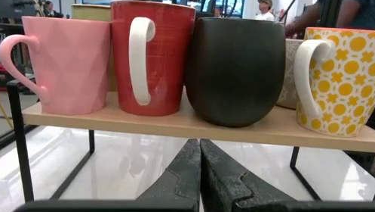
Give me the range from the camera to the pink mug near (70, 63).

251 millimetres

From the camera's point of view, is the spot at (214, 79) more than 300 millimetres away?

no

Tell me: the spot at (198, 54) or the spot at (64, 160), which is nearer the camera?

the spot at (198, 54)

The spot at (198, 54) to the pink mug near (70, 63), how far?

133 millimetres

